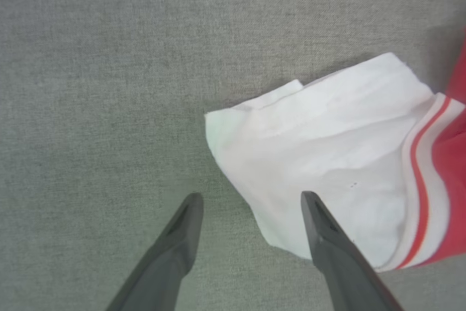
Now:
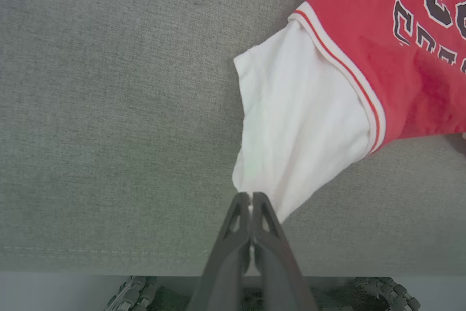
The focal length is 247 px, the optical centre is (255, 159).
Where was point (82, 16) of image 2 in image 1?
[150, 219]
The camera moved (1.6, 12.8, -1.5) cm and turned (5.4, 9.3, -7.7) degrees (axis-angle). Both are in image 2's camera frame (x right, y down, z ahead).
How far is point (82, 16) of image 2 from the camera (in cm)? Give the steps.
Match in image 1: (150, 219)
Lens distortion: too large to triangulate
Estimated depth ≈ 14.8 cm
